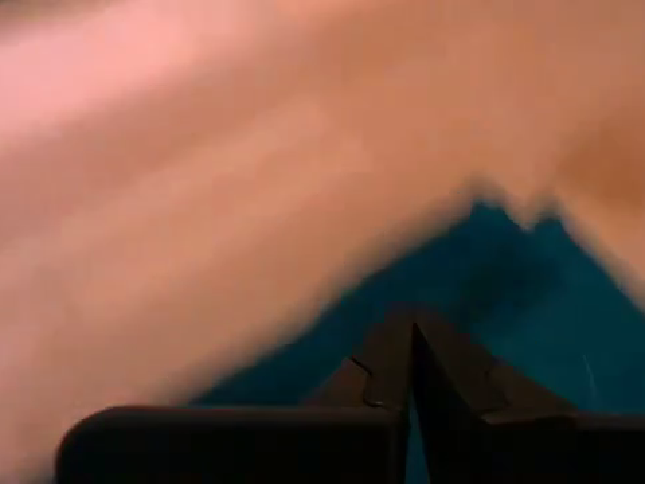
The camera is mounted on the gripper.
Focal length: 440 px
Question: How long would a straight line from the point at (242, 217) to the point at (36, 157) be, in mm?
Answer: 92 mm

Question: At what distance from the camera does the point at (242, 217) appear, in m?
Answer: 0.187 m

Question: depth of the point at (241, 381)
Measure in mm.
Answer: 155 mm

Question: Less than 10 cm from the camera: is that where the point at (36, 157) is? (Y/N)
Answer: N

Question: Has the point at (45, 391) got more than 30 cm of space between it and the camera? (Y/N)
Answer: N

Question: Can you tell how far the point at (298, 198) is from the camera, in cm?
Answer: 19.3 cm

